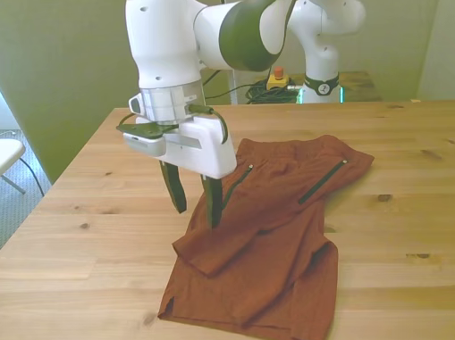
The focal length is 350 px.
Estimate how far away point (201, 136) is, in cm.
46.0
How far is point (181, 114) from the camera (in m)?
0.480
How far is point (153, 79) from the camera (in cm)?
46.5
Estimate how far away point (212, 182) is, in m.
0.510
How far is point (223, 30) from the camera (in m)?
0.475
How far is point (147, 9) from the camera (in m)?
0.437
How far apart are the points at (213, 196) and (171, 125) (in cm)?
12.1
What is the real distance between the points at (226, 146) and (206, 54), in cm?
13.9
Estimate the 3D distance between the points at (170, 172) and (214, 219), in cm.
10.8
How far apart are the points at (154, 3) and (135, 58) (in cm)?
7.7
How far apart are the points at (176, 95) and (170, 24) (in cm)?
9.0
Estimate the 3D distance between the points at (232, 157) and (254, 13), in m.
0.192
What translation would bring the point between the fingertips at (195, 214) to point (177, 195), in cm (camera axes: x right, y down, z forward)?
-3.3, -2.7, 1.7
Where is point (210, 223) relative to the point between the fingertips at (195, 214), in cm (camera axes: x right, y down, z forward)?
3.1, 0.5, -3.8
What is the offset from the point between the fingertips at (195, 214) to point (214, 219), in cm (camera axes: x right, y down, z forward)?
3.7, -0.1, -3.3
